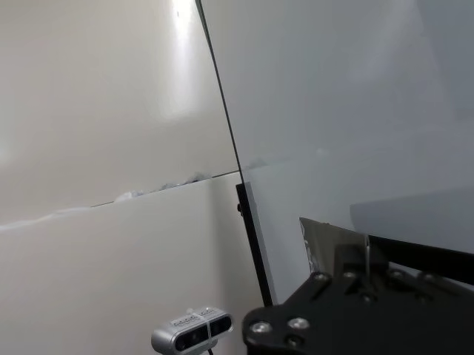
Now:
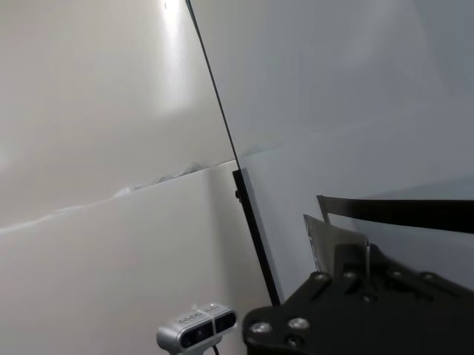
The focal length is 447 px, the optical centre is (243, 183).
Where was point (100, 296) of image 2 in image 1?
[95, 301]
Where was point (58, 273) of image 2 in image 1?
[55, 275]
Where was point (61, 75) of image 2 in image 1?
[70, 76]
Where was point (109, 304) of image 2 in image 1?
[103, 309]
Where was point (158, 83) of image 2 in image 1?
[166, 90]
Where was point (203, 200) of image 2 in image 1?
[204, 210]
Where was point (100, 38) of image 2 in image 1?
[110, 41]
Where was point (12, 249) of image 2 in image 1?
[9, 248]
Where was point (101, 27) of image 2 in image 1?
[112, 31]
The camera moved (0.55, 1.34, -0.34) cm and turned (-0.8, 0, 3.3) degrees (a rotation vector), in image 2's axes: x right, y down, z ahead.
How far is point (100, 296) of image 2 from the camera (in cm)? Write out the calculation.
Match in image 1: (95, 301)
Lens distortion: small
Without the rotation = (95, 301) rotated by (0.8, 0, -3.3) degrees = (102, 303)
Disparity in y = 303 - 296 = 7 px, too small to triangulate
Depth by eye ~ 105.0 cm
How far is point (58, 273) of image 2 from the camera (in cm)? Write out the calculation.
Match in image 1: (55, 275)
Lens distortion: small
Without the rotation = (55, 275) rotated by (0.8, 0, -3.3) degrees = (61, 279)
Disparity in y = 279 - 273 = 6 px, too small to triangulate
Depth by eye ~ 106.0 cm
